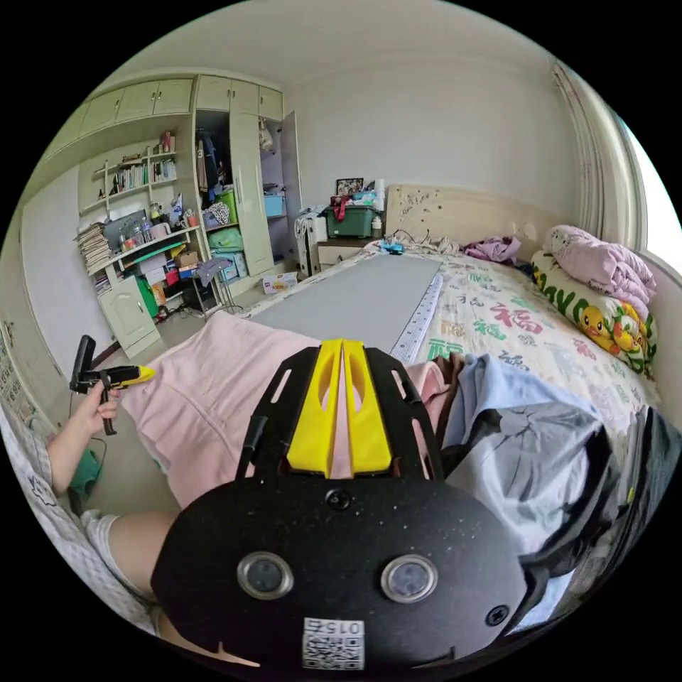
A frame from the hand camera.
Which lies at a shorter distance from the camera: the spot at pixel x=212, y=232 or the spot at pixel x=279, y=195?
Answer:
I'd say the spot at pixel x=212, y=232.
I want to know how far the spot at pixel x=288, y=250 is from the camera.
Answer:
Around 3.25m.
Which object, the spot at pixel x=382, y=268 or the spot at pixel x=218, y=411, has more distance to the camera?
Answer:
Looks like the spot at pixel x=382, y=268.
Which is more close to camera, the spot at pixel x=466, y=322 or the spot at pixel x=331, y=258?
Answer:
Pretty sure it's the spot at pixel x=466, y=322.
